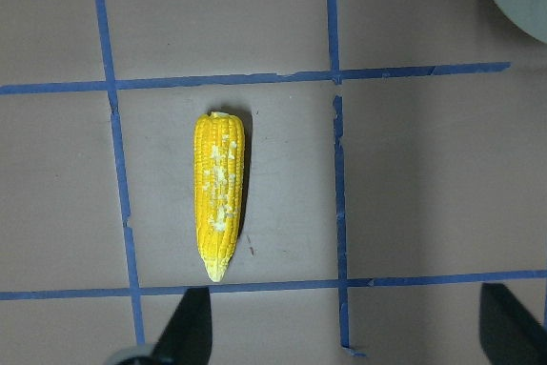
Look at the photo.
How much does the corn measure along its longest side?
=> 18.4 centimeters
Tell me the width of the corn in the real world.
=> 4.7 centimeters
